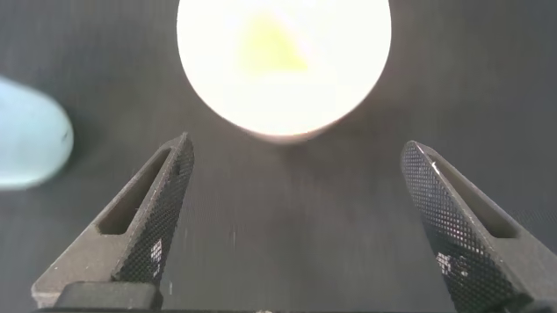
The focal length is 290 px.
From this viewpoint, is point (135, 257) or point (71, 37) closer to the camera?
point (135, 257)

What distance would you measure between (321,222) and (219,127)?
0.324 feet

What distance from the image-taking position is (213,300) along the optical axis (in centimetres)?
19.4

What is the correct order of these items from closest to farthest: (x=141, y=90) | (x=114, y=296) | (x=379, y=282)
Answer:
1. (x=114, y=296)
2. (x=379, y=282)
3. (x=141, y=90)

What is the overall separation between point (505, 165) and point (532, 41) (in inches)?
3.58

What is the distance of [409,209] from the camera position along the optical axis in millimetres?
194

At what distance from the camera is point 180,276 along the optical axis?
0.197 m

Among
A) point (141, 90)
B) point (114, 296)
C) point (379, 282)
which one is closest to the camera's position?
point (114, 296)

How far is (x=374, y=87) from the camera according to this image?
8.02 inches

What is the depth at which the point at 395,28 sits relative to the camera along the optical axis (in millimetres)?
207

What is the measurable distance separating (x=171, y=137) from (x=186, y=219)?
60mm

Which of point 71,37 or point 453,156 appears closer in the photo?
point 453,156

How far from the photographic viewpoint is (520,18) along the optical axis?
0.204m

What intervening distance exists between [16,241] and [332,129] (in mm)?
243

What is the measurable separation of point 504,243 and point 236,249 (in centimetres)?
15.6

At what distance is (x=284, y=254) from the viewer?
0.195m

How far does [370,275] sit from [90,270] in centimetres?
17.2

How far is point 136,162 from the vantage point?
0.678ft

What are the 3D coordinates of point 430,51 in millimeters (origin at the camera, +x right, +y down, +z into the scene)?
(109, -75, 204)

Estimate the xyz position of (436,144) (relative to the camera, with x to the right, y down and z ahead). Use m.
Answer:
(0.110, -0.008, 0.197)

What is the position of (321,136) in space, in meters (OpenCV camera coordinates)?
(0.030, -0.014, 0.202)

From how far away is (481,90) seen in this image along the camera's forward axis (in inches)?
7.86
